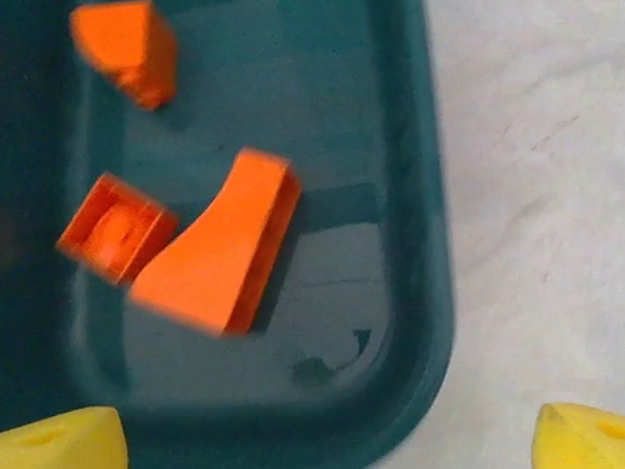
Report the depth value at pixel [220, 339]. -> 22.4 centimeters
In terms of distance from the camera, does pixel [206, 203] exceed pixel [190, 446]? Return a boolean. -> true
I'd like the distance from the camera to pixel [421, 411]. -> 15.0 centimeters
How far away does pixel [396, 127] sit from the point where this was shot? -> 21.9 centimeters
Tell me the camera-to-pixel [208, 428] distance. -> 21.7 centimeters
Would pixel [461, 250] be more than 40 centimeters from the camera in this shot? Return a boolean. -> false
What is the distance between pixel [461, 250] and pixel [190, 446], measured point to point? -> 12.4 centimeters
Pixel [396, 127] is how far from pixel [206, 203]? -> 8.4 centimeters
